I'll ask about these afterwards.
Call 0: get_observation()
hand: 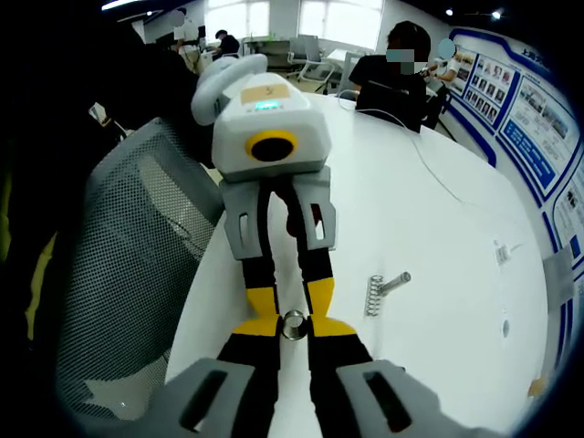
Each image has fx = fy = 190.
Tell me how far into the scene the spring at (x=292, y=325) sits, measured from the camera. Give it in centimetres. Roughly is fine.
11 centimeters.
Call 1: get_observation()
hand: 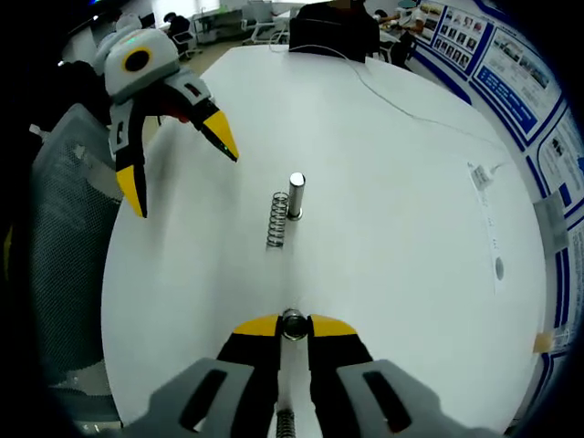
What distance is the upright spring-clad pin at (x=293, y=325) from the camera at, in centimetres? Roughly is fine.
11 centimeters.
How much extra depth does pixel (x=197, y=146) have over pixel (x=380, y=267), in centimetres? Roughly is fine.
5 centimeters.
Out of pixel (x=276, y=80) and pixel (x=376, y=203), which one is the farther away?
Pixel (x=276, y=80).
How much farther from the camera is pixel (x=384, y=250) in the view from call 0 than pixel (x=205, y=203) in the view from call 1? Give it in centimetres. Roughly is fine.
6 centimeters.
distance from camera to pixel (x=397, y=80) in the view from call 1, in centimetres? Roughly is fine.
36 centimeters.
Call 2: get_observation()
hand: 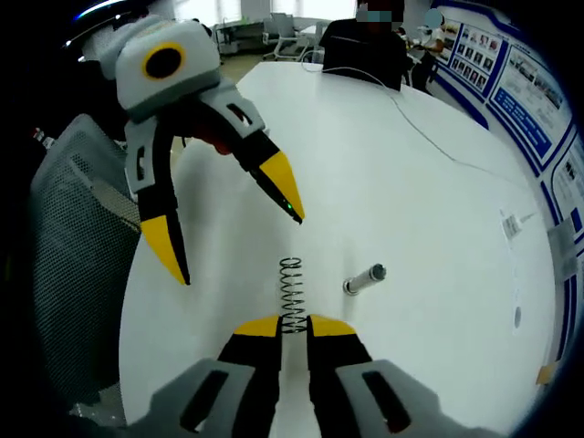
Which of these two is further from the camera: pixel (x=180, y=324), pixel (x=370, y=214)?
Pixel (x=370, y=214).
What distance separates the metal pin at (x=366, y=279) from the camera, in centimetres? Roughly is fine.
12 centimeters.
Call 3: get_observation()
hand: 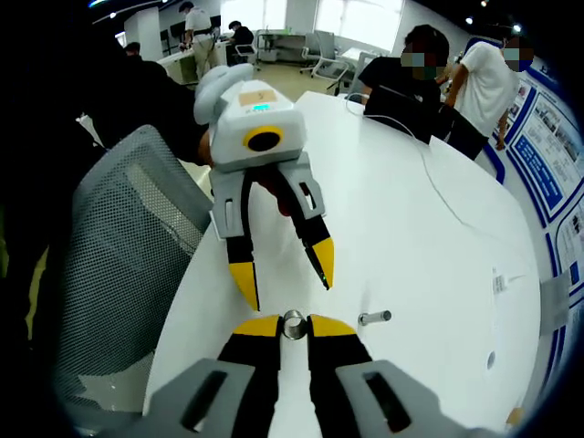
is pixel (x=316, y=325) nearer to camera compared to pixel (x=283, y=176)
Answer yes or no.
Yes.
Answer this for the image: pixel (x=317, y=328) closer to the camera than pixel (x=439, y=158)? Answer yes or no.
Yes.
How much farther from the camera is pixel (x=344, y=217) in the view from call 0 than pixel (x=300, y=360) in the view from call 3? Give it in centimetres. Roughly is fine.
10 centimeters.
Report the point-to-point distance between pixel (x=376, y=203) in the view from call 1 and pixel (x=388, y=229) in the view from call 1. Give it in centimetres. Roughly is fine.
3 centimeters.
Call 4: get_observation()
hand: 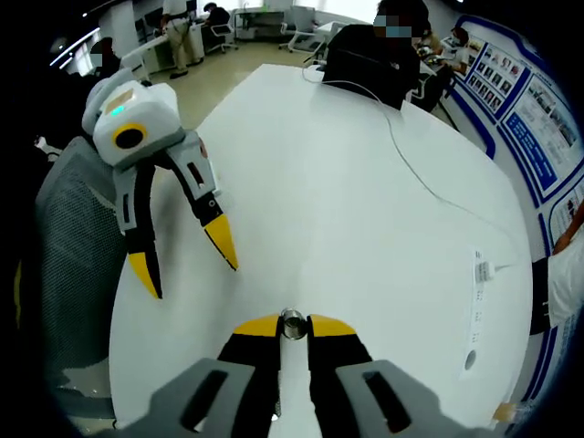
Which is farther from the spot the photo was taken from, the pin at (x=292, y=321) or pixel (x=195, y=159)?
Pixel (x=195, y=159).
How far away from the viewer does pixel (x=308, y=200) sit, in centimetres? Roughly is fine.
25 centimeters.
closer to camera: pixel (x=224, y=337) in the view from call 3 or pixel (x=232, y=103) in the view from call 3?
Pixel (x=232, y=103) in the view from call 3.
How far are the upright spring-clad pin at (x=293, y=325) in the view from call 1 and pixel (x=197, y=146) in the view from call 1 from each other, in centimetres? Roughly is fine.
24 centimeters.
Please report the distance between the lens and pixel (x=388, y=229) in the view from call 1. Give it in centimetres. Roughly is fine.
19 centimeters.
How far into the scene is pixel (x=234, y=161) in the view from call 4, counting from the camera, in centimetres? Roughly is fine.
27 centimeters.
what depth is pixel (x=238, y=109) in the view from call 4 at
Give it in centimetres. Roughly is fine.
32 centimeters.
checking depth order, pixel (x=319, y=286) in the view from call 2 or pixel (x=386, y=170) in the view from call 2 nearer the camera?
Pixel (x=319, y=286) in the view from call 2.
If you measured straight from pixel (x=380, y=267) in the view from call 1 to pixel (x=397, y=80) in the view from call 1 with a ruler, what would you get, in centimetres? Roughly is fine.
52 centimeters.
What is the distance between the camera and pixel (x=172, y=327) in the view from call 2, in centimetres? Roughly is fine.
14 centimeters.
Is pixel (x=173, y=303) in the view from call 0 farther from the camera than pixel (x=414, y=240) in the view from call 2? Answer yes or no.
Yes.
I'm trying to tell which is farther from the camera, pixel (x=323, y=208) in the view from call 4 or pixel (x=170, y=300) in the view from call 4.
Pixel (x=323, y=208) in the view from call 4.
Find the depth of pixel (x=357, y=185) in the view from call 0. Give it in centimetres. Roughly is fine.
32 centimeters.
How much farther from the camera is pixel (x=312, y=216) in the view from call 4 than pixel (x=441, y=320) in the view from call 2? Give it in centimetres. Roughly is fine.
10 centimeters.
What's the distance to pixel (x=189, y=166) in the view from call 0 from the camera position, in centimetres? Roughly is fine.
21 centimeters.
